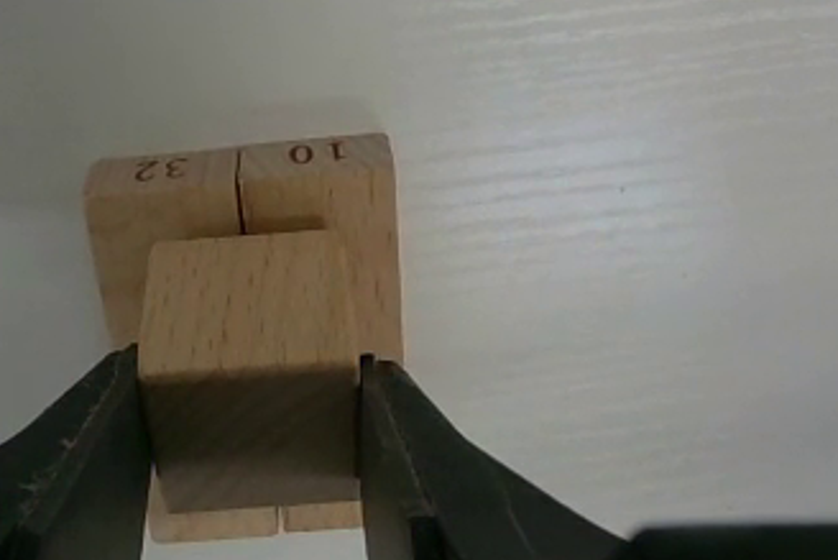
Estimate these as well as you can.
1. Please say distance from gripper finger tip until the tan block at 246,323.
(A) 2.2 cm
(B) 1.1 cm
B
